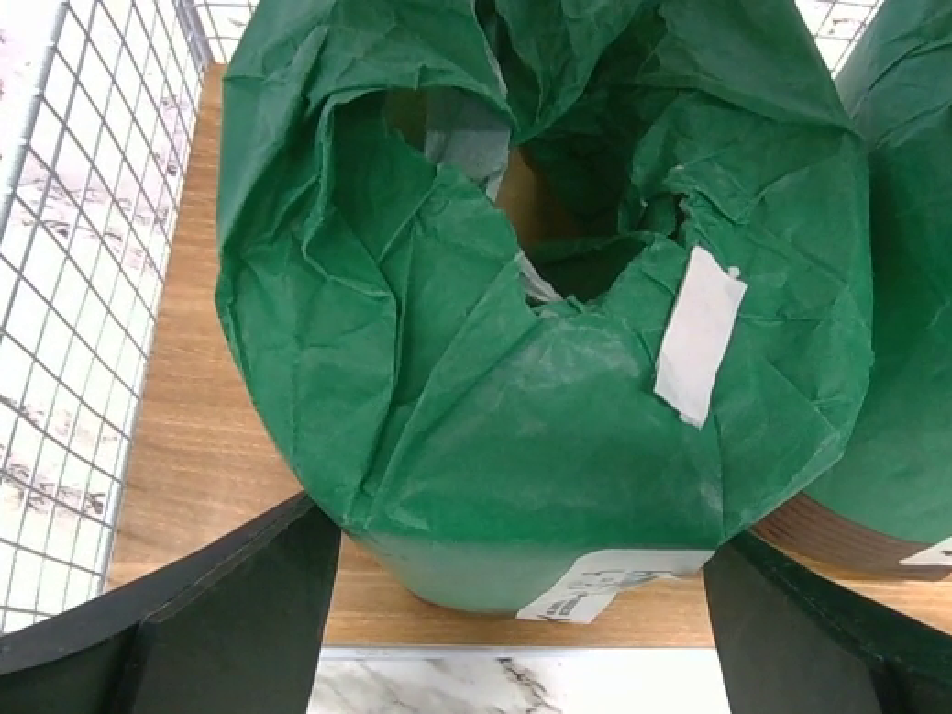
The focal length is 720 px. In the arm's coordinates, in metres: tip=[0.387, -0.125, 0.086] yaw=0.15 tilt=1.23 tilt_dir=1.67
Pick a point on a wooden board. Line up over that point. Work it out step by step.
Wooden board: at (206, 468)
Going straight down, the gripper lands at: (513, 539)
Offset right in the picture ~ -0.081 m
Offset up in the picture ~ 0.029 m
Picture right, in the arm's axes = (cos(yaw), sin(yaw)) = (cos(0.15), sin(0.15)) = (0.989, 0.149)
Picture up, in the arm's axes = (-sin(yaw), cos(yaw)) = (-0.149, 0.989)
Move = offset right * picture right + offset up * picture up = -0.081 * (0.989, 0.149) + 0.029 * (-0.149, 0.989) = (-0.084, 0.017) m
Target = tip + move = (0.387, -0.125) + (-0.084, 0.017) = (0.303, -0.108) m
Distance to move = sqrt((-0.084)**2 + 0.017**2) = 0.086 m
Already lined up (within 0.02 m)? 0.086 >= 0.02, so no
